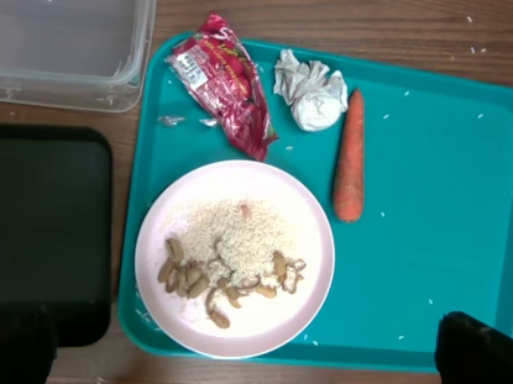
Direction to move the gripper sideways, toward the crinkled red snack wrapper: left.
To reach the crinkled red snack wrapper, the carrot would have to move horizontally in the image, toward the left.
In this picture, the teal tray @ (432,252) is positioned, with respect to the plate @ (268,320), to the right.
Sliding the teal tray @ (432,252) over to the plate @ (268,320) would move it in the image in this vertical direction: down.
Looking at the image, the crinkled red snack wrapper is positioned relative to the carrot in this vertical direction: up.
